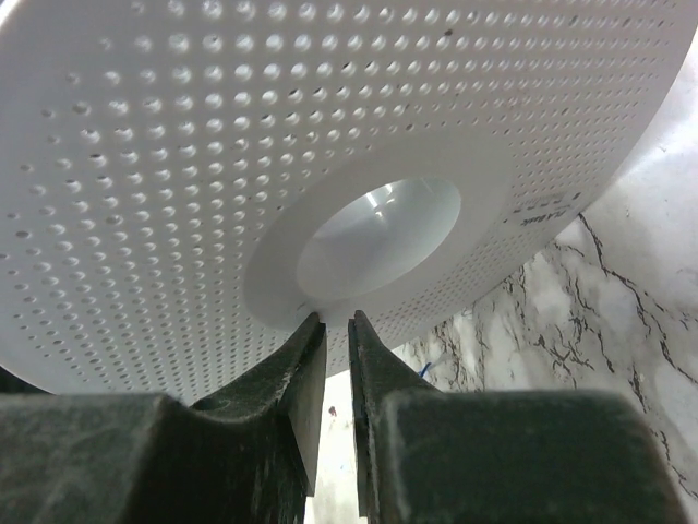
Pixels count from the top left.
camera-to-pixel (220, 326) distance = 12.2 cm
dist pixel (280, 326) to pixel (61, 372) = 6.0 cm
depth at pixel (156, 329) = 10.9 cm
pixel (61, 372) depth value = 10.6 cm
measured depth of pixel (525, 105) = 10.6 cm
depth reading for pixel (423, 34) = 7.8 cm
